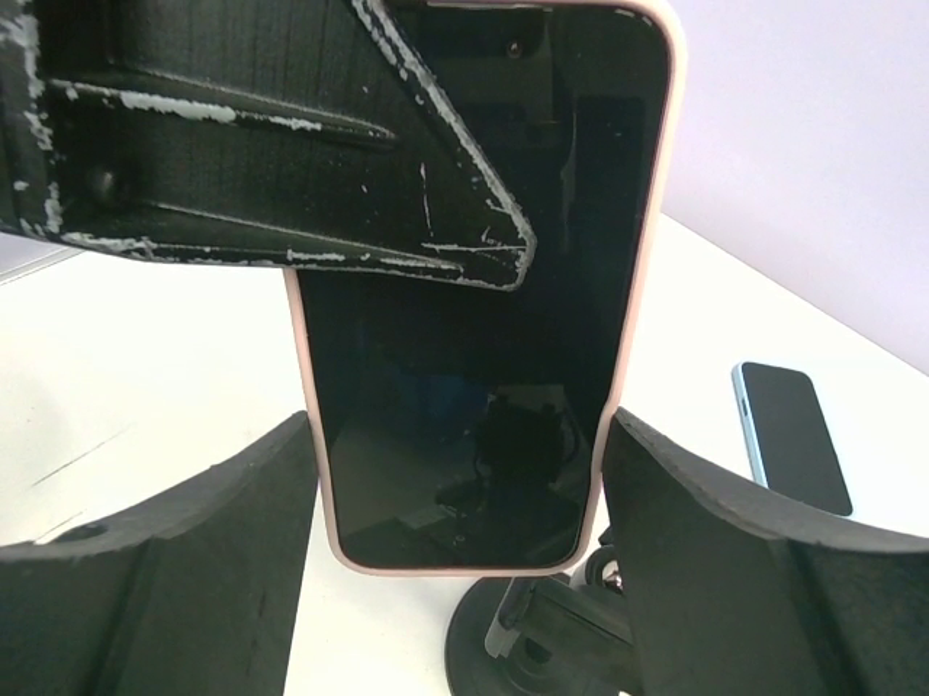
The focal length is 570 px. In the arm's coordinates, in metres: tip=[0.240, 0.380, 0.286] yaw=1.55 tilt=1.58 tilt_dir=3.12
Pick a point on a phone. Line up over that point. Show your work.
Phone: at (788, 441)
Spot straight below the gripper: (461, 422)
Offset right in the image ≈ 0.307 m
Offset up in the image ≈ 0.170 m (as if seen from straight overhead; perspective puts the point's pixel below the landing spot)
Image right, in the arm's axes = (cos(yaw), sin(yaw)) = (cos(1.55), sin(1.55)) = (0.021, 1.000)
Image up, in the arm's axes = (-sin(yaw), cos(yaw)) = (-1.000, 0.021)
Move = offset right × image right + offset up × image up = 0.307 × (0.021, 1.000) + 0.170 × (-1.000, 0.021) = (-0.164, 0.311) m
New position = tip + move = (0.240, 0.380) + (-0.164, 0.311) = (0.076, 0.691) m
Distance to move = √((-0.164)² + 0.311²) = 0.352 m
Lined up already (within 0.02 m)? 0.352 ≥ 0.02, so no
